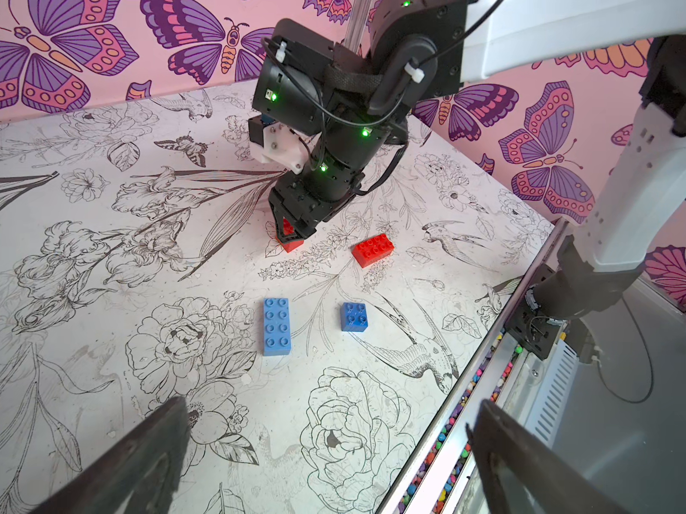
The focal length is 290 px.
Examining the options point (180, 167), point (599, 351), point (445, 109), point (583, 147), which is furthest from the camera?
point (445, 109)

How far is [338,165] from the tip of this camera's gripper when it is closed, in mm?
235

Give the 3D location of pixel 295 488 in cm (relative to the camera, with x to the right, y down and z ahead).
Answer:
(-4.8, 21.6, 29.0)

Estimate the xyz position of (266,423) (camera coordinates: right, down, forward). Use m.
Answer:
(-0.084, 0.168, 0.311)

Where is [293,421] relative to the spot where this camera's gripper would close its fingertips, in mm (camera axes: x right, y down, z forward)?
(-51, 121, 224)

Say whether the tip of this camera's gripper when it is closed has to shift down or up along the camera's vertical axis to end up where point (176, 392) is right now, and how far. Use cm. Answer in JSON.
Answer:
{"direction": "down", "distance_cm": 8.6}

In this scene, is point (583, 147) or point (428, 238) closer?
point (428, 238)

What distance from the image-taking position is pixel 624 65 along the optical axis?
53.7 centimetres

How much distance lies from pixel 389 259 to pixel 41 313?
0.448 m

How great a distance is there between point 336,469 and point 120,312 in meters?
0.293

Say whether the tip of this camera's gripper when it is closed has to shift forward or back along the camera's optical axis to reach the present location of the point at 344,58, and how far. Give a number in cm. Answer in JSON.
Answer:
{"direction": "forward", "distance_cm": 13.9}

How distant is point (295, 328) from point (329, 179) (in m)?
0.187

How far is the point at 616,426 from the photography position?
434 millimetres

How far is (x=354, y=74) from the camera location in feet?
0.714

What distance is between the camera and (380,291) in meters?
0.446

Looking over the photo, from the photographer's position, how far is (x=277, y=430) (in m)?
0.311

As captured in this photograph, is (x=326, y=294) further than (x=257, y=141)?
Yes

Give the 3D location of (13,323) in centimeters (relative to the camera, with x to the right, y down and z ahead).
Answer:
(-34.6, 6.6, 29.1)

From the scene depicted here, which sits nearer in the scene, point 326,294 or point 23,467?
point 23,467

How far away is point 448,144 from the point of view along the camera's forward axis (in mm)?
756

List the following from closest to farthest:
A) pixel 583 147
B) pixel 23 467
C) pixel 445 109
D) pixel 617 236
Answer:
pixel 23 467 → pixel 617 236 → pixel 583 147 → pixel 445 109

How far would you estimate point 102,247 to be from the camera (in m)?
0.359

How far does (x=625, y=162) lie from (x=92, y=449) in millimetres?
595

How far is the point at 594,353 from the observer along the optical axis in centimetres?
49.7

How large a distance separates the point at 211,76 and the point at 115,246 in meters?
0.456

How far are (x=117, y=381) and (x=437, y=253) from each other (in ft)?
1.589

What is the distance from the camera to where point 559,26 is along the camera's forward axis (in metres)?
0.199
